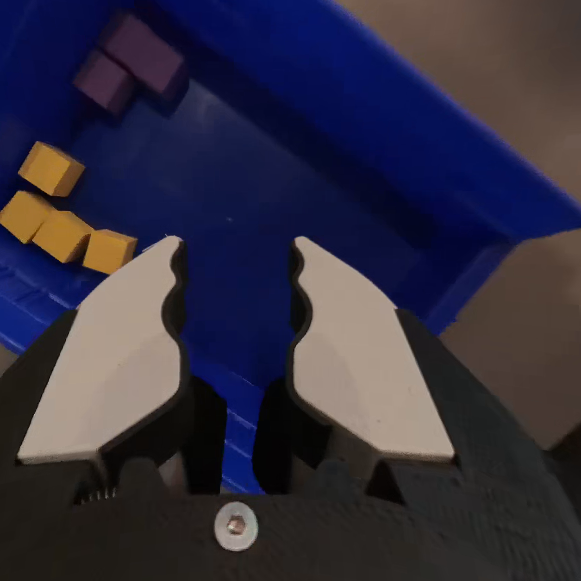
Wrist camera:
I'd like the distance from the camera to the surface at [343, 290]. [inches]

Roughly 4.0 in from the viewpoint.

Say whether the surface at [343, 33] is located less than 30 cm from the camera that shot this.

Yes

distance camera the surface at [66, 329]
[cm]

Roughly 8.1 cm from the viewpoint.

